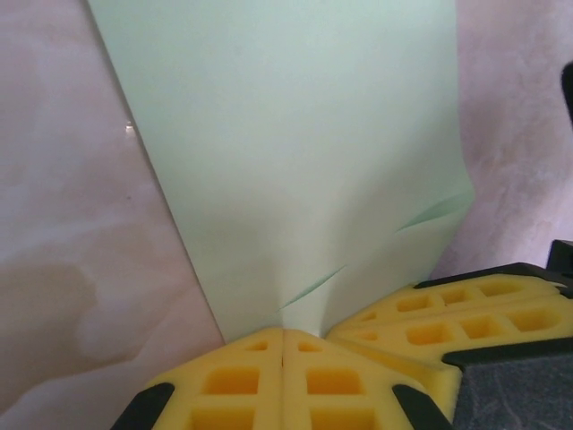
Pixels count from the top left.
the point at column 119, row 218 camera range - 6.5 cm.
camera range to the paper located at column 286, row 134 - 8.0 cm.
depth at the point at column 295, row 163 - 8.4 cm.
